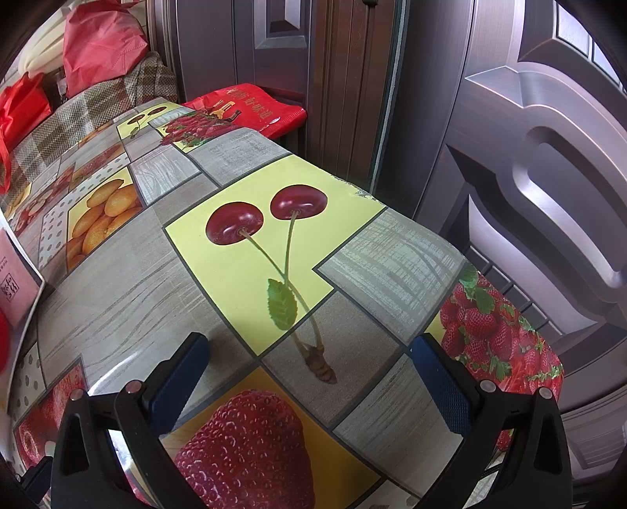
spatial distance the point at column 296, row 183 to the table seen at column 129, row 282: 134 mm
distance camera to the table seen at column 129, row 282: 122 mm
depth of the point at column 296, row 183: 168 mm
the point at column 185, row 287 depth estimate: 122 mm
